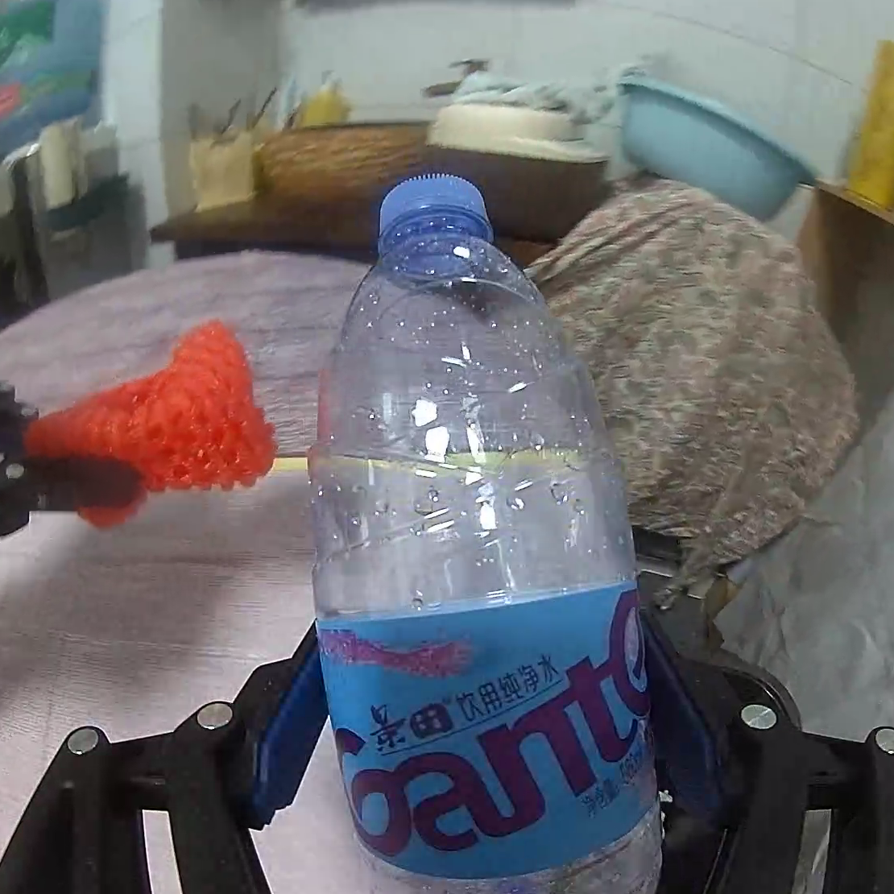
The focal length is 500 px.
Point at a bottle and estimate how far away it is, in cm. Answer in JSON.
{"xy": [478, 534], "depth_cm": 8.2}
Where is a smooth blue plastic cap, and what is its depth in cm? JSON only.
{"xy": [434, 204], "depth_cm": 11.6}
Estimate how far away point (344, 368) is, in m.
0.102
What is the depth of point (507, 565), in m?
0.080
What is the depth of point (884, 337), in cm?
71.4
